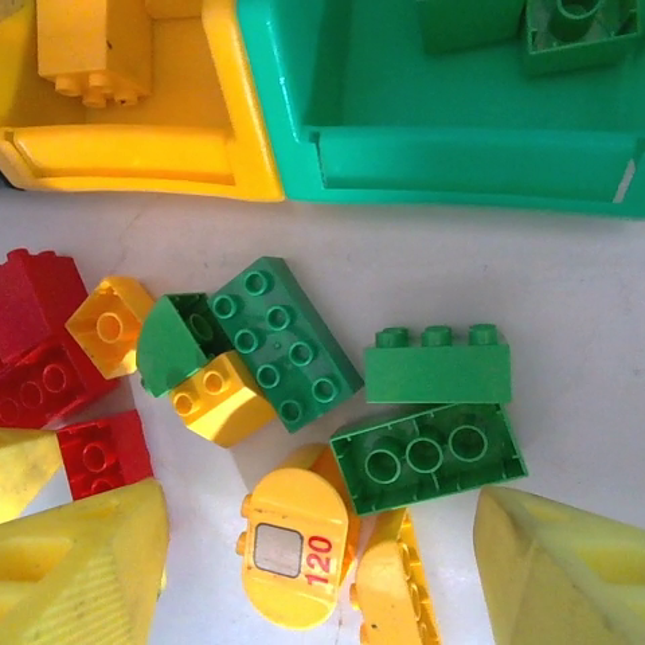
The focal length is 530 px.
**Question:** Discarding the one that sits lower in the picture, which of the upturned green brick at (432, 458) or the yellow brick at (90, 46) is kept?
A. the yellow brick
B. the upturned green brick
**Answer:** A.

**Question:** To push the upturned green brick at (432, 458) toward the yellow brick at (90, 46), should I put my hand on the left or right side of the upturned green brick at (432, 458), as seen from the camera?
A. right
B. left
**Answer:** A.

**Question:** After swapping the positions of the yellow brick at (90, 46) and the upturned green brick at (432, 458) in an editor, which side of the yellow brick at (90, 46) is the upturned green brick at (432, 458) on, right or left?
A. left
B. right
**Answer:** A.

